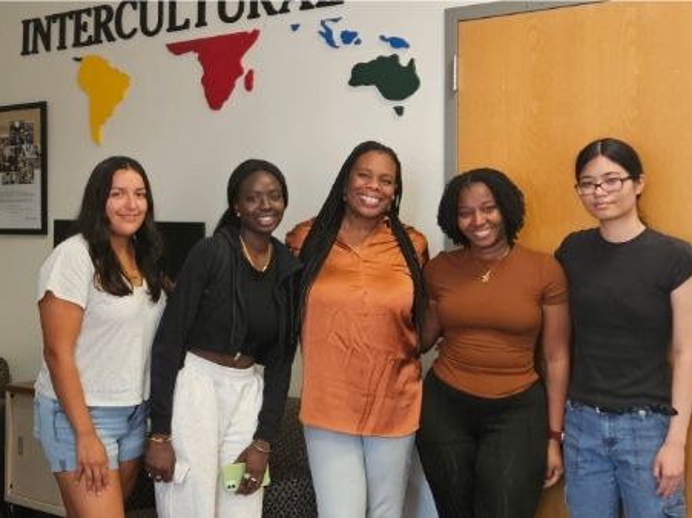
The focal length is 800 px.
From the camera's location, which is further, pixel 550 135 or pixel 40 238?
pixel 40 238

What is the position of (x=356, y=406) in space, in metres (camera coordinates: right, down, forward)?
(0.03, 0.39, 2.09)

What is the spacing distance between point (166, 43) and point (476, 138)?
1437mm

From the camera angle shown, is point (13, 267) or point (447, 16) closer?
point (447, 16)

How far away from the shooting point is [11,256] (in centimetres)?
376

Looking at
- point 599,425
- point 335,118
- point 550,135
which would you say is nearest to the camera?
point 599,425

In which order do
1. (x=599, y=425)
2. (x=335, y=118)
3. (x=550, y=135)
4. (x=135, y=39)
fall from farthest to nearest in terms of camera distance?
(x=135, y=39) > (x=335, y=118) > (x=550, y=135) > (x=599, y=425)

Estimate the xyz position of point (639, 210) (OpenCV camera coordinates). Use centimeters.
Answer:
(80, -13, 217)

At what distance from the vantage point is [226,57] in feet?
10.0

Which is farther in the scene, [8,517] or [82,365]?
[8,517]

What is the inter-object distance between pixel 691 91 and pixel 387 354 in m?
1.07

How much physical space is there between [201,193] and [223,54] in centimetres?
53

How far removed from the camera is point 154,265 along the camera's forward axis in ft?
7.06

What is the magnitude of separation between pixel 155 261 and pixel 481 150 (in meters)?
1.02

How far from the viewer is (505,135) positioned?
2.40 m

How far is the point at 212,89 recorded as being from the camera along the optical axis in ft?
10.1

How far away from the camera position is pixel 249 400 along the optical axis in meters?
2.05

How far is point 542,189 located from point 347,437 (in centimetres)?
92

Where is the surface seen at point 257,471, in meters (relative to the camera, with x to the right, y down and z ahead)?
(-0.22, 0.53, 2.02)

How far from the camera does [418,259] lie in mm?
2259

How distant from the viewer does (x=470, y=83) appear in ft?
8.09

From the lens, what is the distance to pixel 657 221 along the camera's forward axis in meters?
2.16

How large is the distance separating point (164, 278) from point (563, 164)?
117cm
